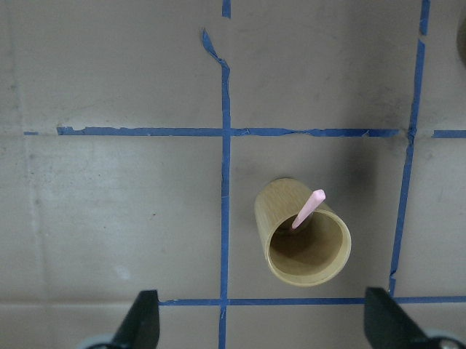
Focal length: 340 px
Tell me whether the cup is left or right of the end effector.
Answer: The answer is right.
How far past the fingertips, in the pointing direction, is the cup?
Answer: I'd say 8.5 in.
